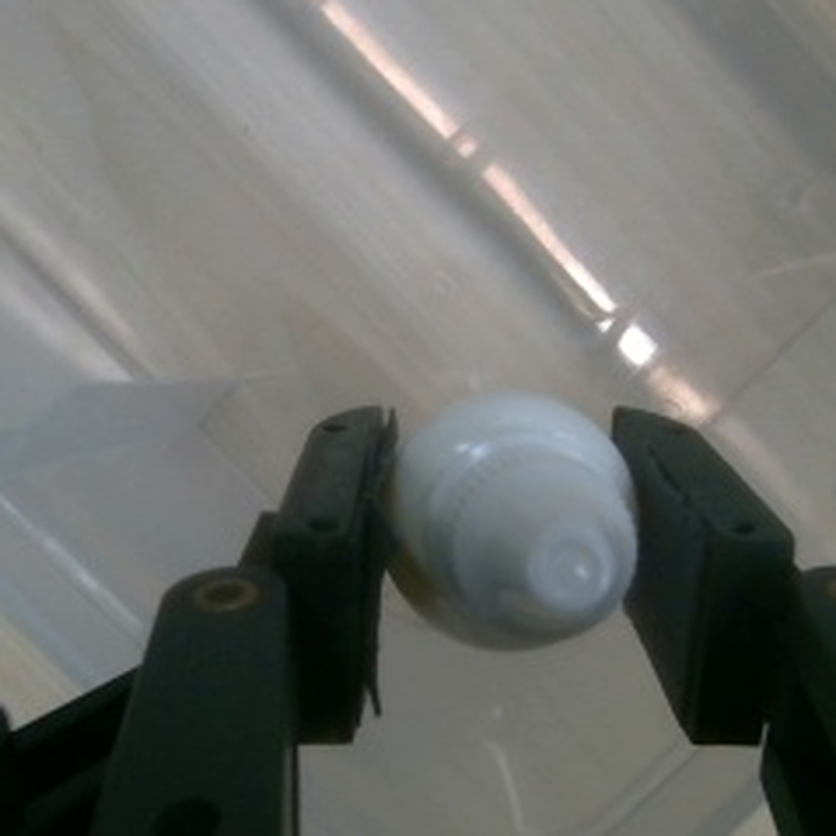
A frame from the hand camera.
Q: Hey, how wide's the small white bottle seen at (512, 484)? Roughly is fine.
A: about 0.03 meters
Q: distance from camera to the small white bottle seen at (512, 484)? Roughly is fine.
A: about 0.08 meters
